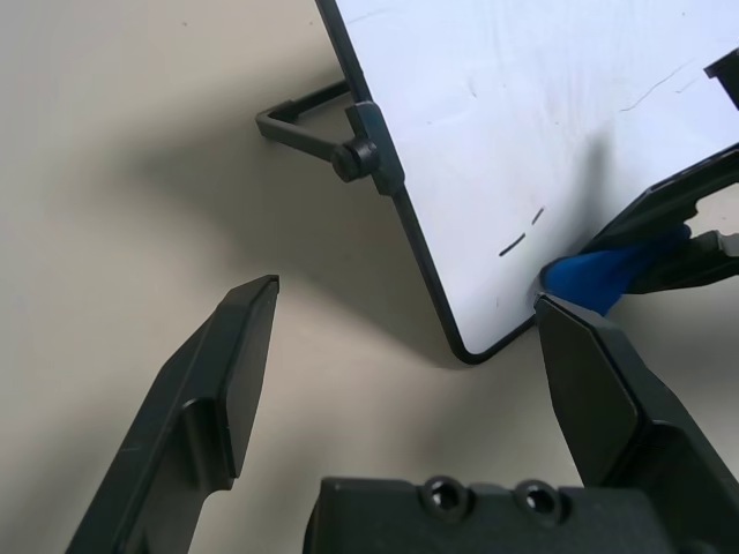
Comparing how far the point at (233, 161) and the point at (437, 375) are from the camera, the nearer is the point at (437, 375).
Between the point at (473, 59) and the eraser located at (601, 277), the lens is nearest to the point at (473, 59).
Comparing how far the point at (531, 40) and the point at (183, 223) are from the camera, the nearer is the point at (531, 40).
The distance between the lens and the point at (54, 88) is 25 centimetres.
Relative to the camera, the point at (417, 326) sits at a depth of 22 centimetres.
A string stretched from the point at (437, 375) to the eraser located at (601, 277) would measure 10 centimetres.
